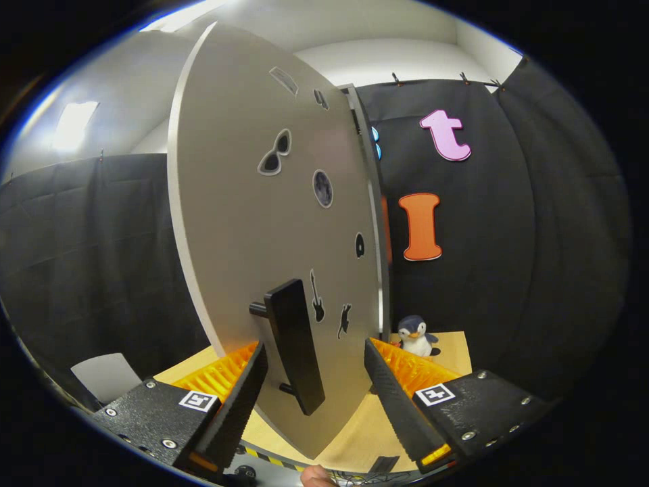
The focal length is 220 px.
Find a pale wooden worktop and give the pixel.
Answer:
(358, 433)

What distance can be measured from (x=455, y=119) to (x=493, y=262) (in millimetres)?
706

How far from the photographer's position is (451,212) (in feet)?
2.53

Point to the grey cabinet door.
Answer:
(250, 222)

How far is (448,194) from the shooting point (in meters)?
0.77

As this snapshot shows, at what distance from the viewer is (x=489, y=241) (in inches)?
28.17

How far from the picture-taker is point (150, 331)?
0.85m

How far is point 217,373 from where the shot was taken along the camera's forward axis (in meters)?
0.09

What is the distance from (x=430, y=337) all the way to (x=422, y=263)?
1.135ft

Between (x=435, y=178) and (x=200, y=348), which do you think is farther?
(x=200, y=348)

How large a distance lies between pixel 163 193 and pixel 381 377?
1.38 metres

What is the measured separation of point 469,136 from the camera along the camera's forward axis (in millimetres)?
671

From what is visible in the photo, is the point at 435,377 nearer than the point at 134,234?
Yes

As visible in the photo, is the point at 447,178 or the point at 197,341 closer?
the point at 447,178

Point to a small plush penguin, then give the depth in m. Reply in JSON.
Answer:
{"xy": [416, 335], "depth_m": 0.632}

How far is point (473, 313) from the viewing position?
0.77 meters

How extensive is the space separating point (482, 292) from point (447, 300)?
166 mm

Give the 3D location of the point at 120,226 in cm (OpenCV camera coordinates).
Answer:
(-102.8, -11.4, 76.5)

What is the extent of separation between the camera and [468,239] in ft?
2.48

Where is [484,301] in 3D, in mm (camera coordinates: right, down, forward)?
(696, 272, 741)
